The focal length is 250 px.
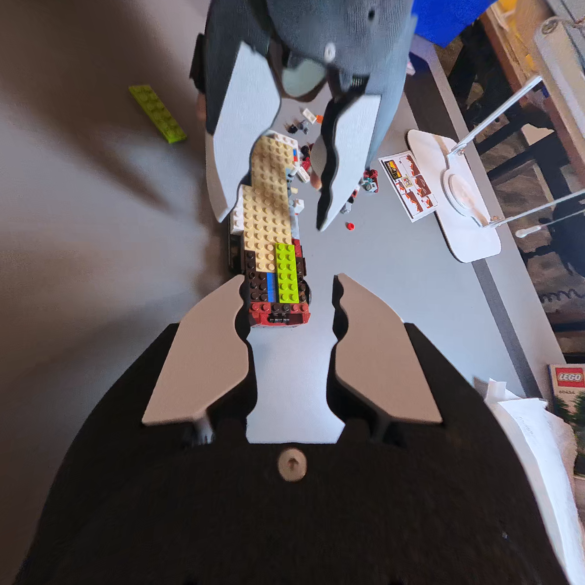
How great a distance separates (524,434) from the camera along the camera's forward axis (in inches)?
9.43

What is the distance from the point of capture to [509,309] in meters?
0.398

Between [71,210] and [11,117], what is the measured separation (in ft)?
0.216

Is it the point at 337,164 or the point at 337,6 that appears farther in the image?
the point at 337,164

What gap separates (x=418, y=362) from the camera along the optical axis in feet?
0.250

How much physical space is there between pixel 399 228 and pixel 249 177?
202 millimetres

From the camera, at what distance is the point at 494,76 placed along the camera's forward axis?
1.292 meters

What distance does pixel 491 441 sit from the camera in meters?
0.057

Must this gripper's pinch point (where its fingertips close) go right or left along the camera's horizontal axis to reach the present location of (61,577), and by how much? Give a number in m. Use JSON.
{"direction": "left", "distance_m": 0.034}

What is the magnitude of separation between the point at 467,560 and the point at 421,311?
0.282 m

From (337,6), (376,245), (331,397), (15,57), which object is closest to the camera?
(331,397)

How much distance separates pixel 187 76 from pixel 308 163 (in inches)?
5.14

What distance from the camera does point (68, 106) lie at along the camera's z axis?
0.167 metres

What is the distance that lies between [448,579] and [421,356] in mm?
51

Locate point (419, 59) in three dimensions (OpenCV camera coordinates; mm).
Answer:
(249, -458, 484)

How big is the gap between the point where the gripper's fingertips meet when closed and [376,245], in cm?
17.6

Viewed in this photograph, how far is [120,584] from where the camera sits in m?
0.036

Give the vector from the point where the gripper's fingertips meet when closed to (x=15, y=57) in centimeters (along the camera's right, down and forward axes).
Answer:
(-18.0, -14.5, 1.6)

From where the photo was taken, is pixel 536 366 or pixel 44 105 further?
pixel 536 366

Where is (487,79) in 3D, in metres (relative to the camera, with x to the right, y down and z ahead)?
(1.048, -1.145, 1.316)

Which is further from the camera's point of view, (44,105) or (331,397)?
(44,105)

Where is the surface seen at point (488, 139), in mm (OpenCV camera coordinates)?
(1264, -985, 1579)

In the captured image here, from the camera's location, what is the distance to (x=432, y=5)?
0.458m

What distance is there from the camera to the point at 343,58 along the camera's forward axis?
0.393 feet

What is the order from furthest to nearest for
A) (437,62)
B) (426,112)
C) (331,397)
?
(437,62) → (426,112) → (331,397)

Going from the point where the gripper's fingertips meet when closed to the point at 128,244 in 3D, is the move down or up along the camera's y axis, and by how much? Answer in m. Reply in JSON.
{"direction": "up", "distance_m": 0.024}

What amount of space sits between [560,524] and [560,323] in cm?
183.5
